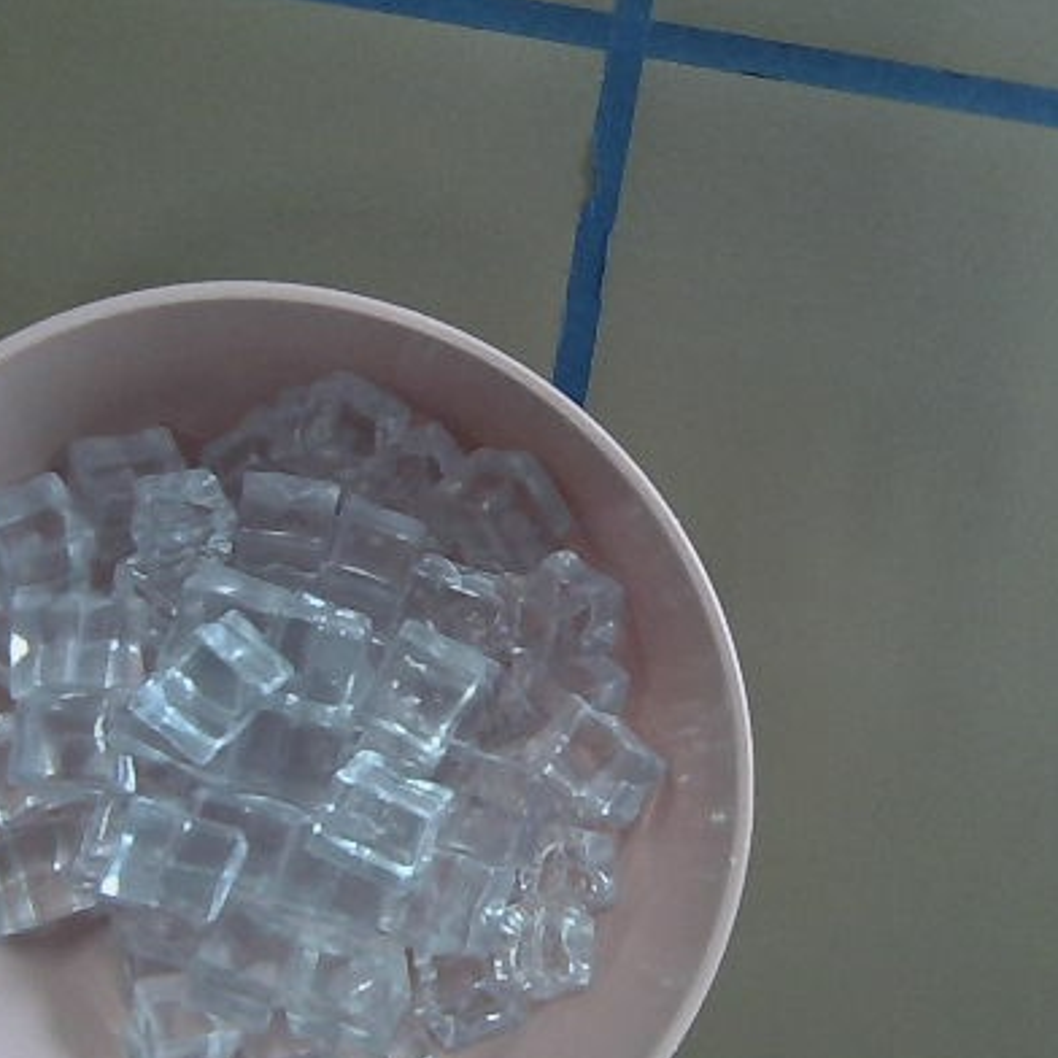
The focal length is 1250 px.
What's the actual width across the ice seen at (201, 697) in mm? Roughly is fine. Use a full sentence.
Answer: Measured across, the ice seen at (201, 697) comes to 21 mm.
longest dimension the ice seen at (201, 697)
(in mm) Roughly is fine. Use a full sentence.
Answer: The span of the ice seen at (201, 697) along its longest direction is 32 mm.
